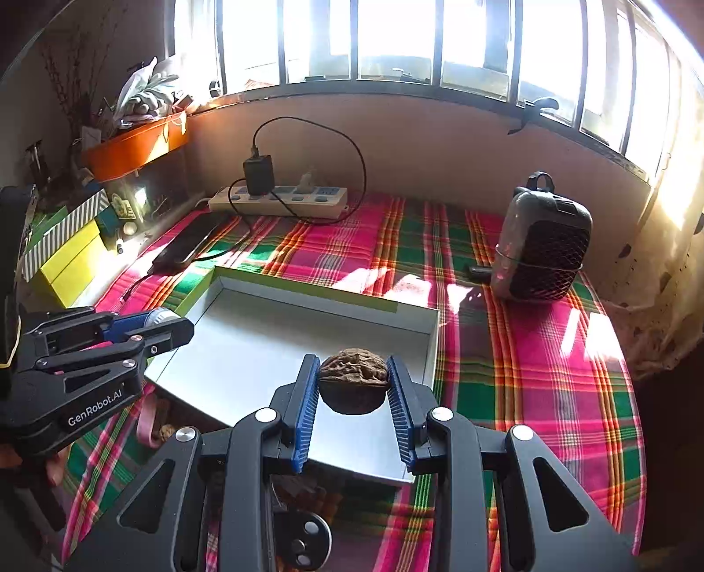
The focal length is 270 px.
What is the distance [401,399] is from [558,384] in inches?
9.05

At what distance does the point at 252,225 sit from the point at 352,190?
20.2 cm

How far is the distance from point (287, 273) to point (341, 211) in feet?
0.549

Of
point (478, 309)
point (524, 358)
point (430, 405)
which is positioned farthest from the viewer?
point (478, 309)

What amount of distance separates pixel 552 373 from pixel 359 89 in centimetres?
49.3

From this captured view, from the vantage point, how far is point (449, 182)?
17.23 inches

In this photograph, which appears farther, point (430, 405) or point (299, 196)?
point (299, 196)

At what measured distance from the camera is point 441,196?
0.461 m

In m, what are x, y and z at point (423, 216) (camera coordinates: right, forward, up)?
(0.122, 0.425, 0.130)

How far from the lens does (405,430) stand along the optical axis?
0.072 meters

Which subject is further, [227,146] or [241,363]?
[227,146]

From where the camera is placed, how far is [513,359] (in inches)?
8.91

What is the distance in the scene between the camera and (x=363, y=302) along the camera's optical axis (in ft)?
0.802

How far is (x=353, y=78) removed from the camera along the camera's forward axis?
1.173ft

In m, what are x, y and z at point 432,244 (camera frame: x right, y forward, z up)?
(0.116, 0.365, 0.071)

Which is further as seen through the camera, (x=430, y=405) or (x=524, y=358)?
(x=524, y=358)

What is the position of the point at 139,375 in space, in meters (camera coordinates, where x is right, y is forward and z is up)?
(-0.098, 0.094, -0.038)

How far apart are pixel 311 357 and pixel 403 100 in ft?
1.445

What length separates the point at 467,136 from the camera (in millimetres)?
370

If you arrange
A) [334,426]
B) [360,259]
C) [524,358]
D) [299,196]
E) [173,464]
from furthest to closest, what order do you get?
[299,196], [360,259], [524,358], [334,426], [173,464]

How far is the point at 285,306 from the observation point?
0.903 feet

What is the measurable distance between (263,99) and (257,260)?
341mm

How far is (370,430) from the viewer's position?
0.611 feet
